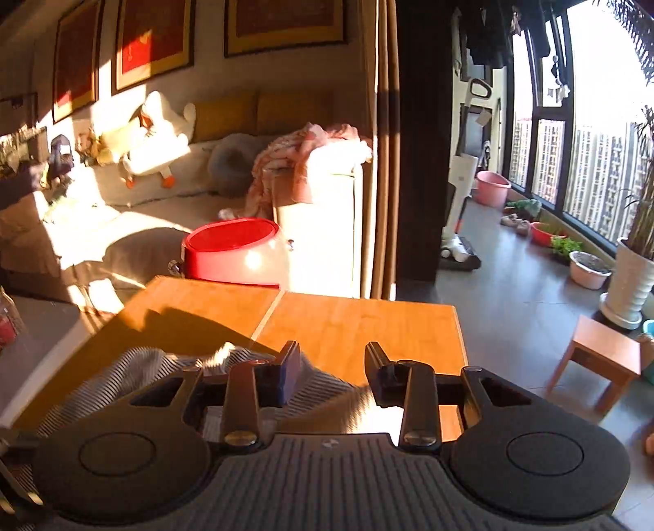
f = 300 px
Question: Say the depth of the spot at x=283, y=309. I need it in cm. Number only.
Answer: 42.7

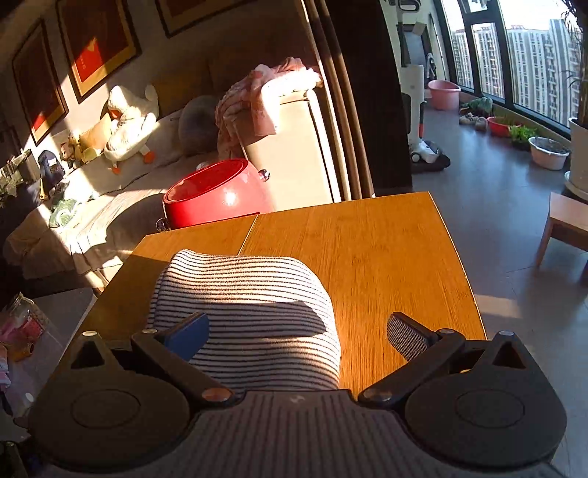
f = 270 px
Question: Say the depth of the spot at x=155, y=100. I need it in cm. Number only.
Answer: 131.8

